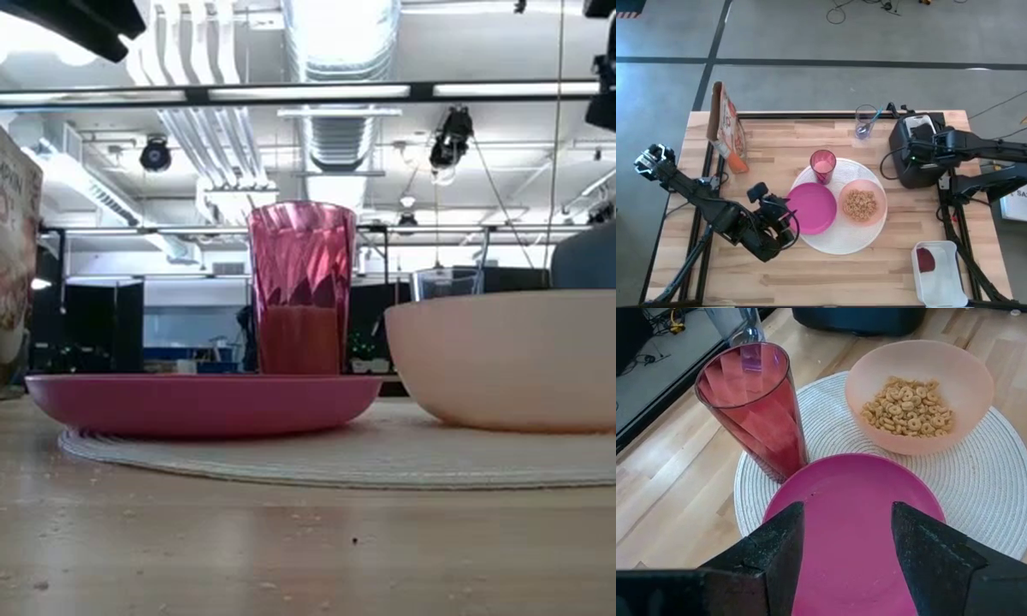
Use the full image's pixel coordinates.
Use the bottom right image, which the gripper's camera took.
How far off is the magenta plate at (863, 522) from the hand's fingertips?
~214 mm
